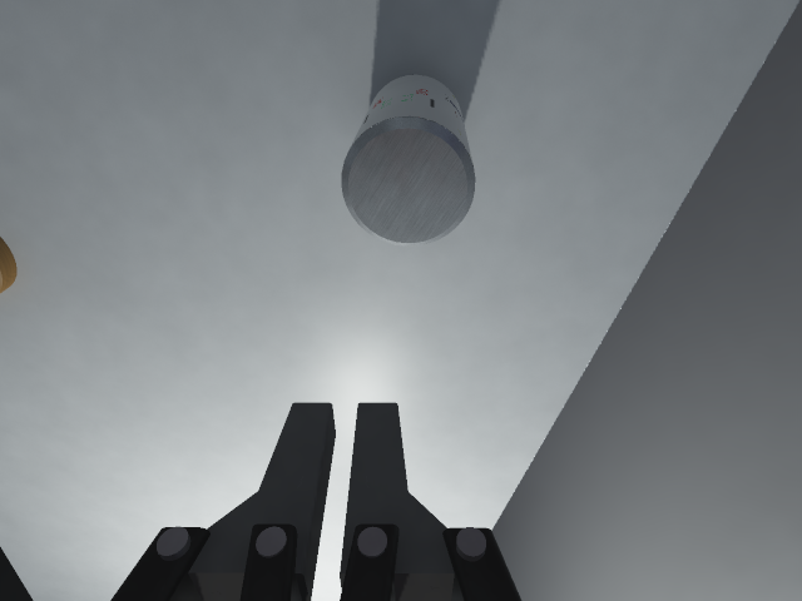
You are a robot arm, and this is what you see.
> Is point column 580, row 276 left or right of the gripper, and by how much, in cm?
right by 16.2
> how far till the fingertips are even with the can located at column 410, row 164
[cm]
14.7
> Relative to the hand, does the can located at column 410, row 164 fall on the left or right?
right
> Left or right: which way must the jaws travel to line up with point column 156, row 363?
left
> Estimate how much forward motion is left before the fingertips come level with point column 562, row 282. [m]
0.264
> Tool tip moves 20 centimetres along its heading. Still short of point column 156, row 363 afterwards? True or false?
true
